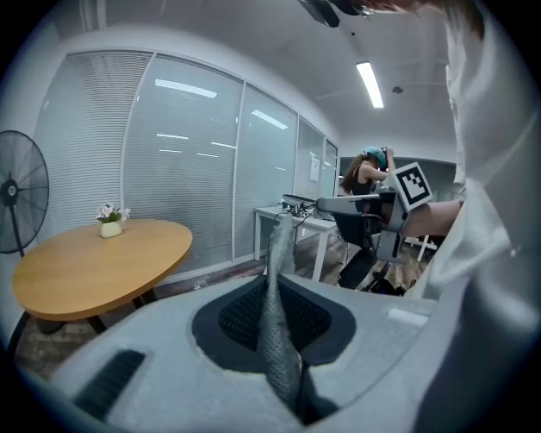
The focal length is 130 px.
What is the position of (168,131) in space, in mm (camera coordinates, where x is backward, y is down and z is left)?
(-844, -752, 915)

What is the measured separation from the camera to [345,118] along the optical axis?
3.01 m

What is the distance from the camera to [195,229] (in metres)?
1.23

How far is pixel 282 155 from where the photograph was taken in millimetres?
1849

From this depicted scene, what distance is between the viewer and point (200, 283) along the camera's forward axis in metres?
1.22

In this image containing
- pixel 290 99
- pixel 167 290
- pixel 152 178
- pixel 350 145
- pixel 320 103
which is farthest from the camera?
pixel 350 145

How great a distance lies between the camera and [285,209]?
5.596 ft

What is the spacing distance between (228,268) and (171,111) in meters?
1.82

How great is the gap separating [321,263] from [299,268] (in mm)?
709

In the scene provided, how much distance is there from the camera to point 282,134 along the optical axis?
1770 mm

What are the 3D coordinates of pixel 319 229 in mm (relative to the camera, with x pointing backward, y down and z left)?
(-1047, 113, -407)

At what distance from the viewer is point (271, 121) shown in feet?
5.17

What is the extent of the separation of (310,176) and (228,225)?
1.89m

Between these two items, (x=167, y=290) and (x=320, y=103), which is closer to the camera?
(x=167, y=290)

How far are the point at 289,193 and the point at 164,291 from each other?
7.013 feet

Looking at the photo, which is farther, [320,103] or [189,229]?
[320,103]

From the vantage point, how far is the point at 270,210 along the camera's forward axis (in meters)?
1.57
